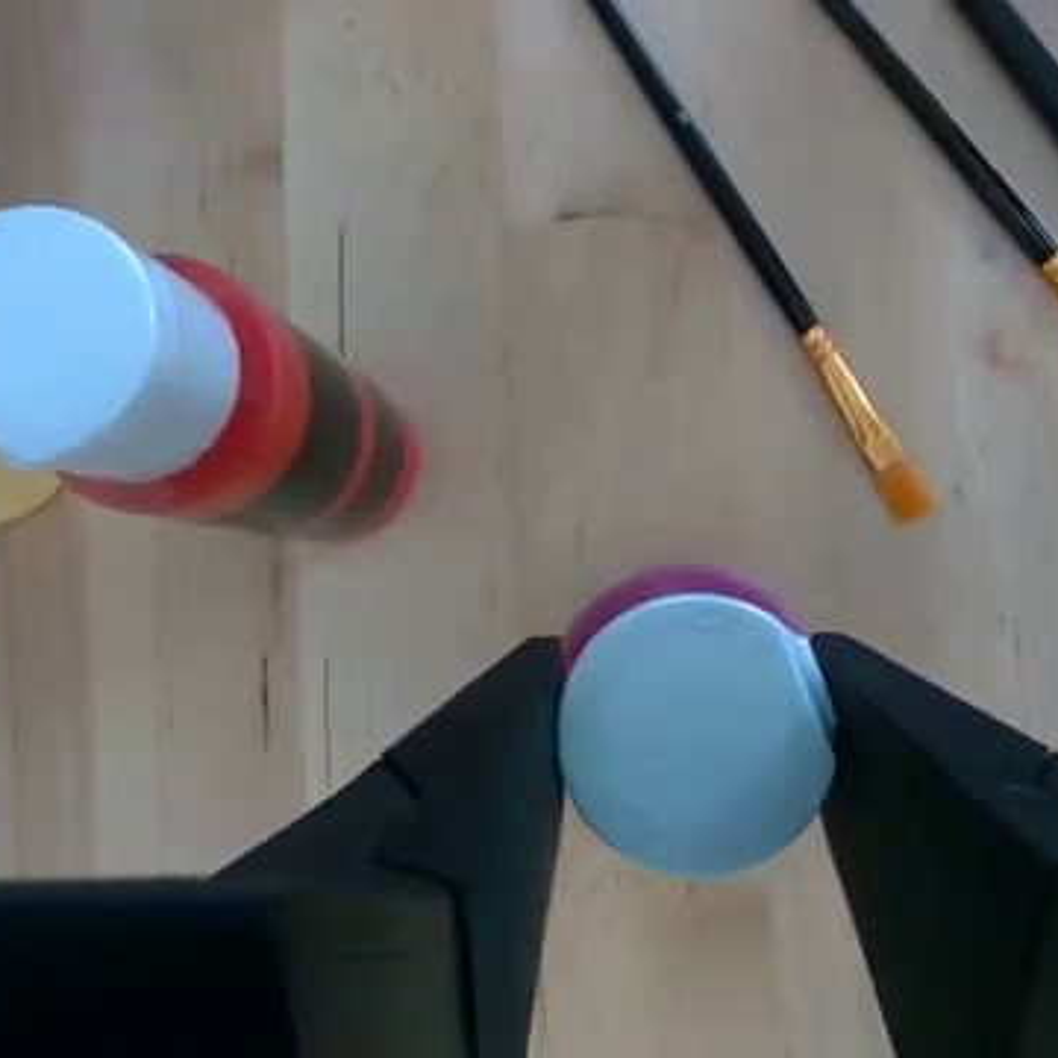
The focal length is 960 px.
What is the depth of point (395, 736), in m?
0.190
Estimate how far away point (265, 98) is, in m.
0.201
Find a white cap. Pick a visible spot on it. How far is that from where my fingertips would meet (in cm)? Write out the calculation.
Where the fingertips would meet: at (708, 685), depth ≈ 10.9 cm
White cap: at (69, 351), depth ≈ 9.6 cm
Forward = object depth - fingertip depth = 9.6 - 10.9 = -1.3 cm
Right of the fingertips ≈ -6.6 cm
Down from the fingertips ≈ -3.6 cm
Total distance = √(forward² + right² + down²) = √((-1.3)² + (-6.6)² + (-3.6)²) = 7.6 cm
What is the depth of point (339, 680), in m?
0.191
